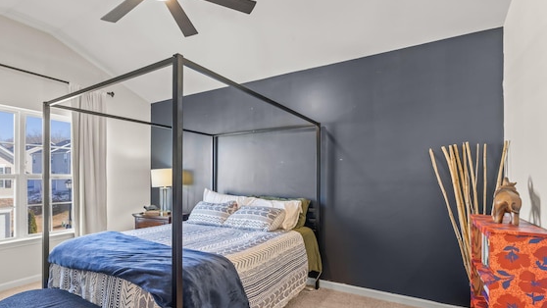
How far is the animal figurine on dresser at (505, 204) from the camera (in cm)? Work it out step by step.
Edges: (506, 177), (500, 223)
Actual span ~ 26.4 cm
Span in the image = sqrt((506 - 500)**2 + (223 - 177)**2) = 46 px
Focal length ~ 300 px
Distance from the camera = focal length * actual span / span in the image = 300 * 26.4 / 46 = 172.2 cm
